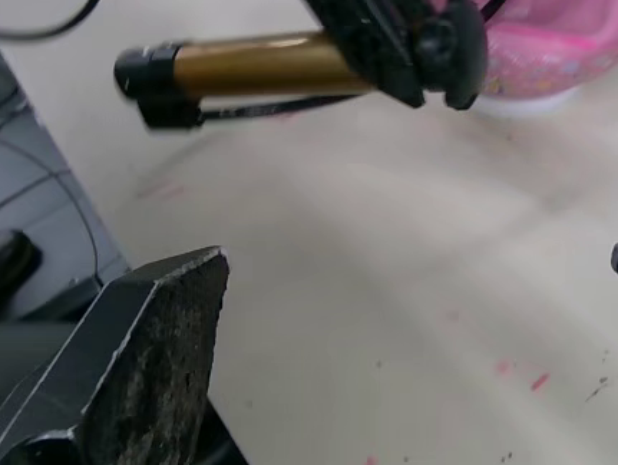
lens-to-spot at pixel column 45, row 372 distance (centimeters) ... 6.6
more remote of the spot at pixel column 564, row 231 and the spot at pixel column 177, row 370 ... spot at pixel column 564, row 231
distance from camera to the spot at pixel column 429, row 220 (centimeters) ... 30.9
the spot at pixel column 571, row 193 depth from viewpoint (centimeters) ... 31.0
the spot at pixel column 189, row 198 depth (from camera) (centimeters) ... 33.3
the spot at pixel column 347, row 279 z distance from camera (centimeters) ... 29.7
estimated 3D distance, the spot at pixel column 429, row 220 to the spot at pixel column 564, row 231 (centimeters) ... 7.5
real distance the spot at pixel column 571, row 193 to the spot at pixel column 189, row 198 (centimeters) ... 22.1
